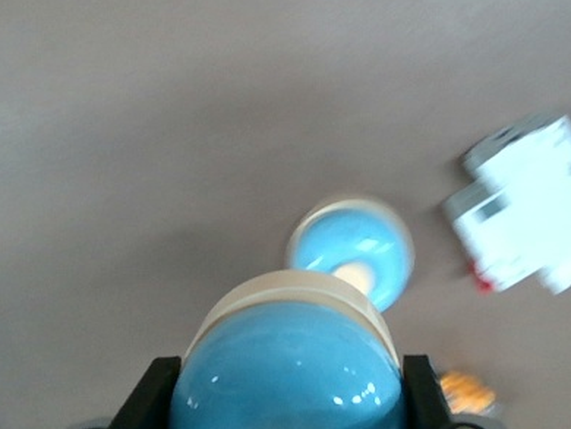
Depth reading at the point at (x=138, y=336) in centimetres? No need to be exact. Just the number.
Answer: 34
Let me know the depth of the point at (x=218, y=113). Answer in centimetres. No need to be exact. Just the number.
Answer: 30
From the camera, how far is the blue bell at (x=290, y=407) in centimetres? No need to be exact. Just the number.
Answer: 12
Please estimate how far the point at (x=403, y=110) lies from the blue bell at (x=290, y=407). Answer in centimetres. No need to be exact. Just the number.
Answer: 20
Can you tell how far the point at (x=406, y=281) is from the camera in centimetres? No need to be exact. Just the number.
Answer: 31
